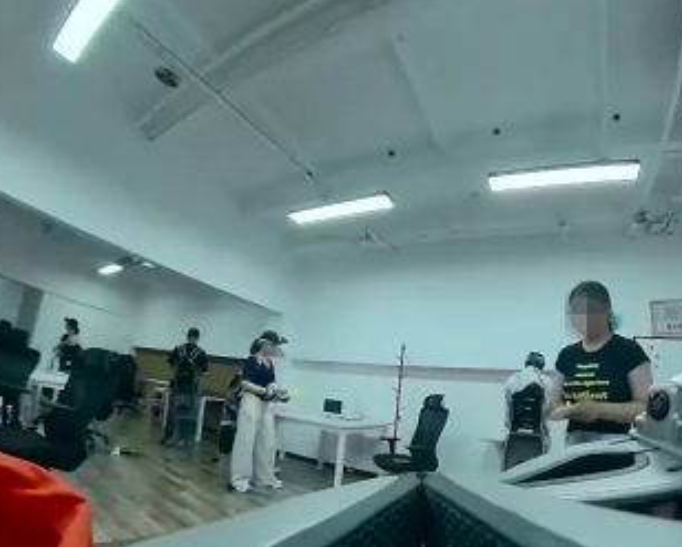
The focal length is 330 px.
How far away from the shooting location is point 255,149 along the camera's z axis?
364.9 centimetres

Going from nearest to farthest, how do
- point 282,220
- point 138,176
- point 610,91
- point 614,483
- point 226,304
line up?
point 614,483, point 610,91, point 138,176, point 282,220, point 226,304

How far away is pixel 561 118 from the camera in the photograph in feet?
7.81

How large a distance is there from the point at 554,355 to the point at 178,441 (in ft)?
16.66

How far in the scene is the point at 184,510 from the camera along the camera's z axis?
7.052 feet

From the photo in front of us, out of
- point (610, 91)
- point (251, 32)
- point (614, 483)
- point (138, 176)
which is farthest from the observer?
point (138, 176)

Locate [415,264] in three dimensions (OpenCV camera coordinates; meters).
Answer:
(0.956, -0.125, 4.290)

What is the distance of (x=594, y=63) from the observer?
185.8 cm

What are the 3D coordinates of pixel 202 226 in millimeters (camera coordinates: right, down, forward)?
(-1694, -578, 4109)

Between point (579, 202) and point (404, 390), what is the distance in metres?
2.99

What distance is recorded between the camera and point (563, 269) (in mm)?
3235

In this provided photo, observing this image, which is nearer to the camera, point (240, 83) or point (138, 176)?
point (240, 83)

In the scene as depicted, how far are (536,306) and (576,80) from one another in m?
2.33

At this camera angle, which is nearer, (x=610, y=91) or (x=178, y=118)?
(x=610, y=91)

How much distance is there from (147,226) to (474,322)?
12.513 ft

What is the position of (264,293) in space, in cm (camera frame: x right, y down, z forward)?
(-108.7, 27.3, 480.9)

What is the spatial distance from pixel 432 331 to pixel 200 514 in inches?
119.21

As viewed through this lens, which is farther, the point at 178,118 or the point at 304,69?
the point at 178,118

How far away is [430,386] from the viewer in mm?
3714

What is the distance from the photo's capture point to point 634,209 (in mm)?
2584

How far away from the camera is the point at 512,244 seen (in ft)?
11.99

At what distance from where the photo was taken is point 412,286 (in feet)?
13.79

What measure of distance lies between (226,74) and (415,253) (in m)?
2.94
